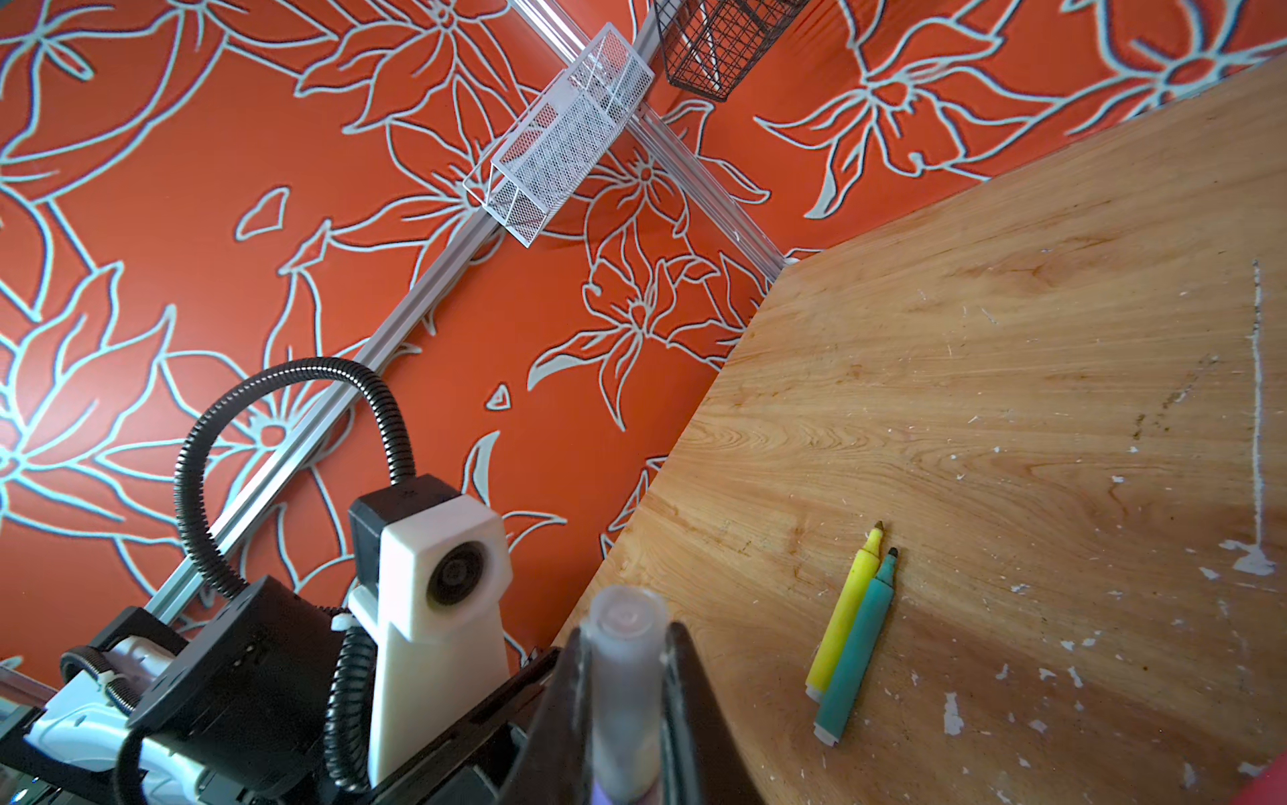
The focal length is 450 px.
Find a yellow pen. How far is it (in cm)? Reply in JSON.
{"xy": [843, 612], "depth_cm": 30.7}
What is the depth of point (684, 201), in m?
0.798
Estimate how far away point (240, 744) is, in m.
0.183
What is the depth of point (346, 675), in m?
0.150
